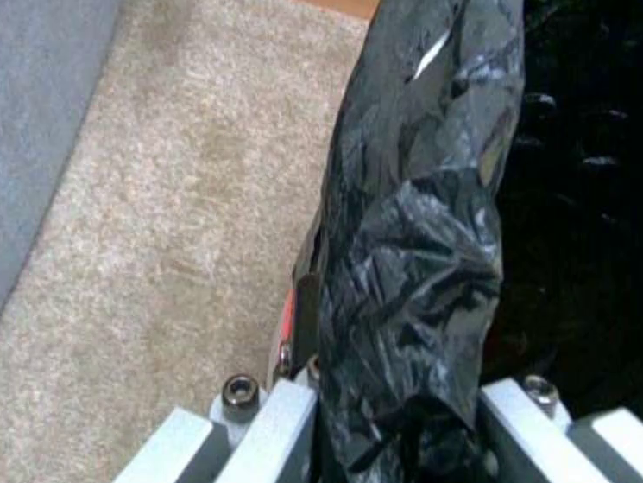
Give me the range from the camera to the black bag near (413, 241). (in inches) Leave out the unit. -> 3.0
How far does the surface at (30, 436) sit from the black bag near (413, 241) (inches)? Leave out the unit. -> 14.3
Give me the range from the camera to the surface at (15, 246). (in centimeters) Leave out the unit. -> 35.4
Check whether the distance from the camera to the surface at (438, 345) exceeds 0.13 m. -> no
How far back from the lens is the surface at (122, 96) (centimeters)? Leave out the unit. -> 48.0
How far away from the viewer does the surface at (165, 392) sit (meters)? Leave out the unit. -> 0.352
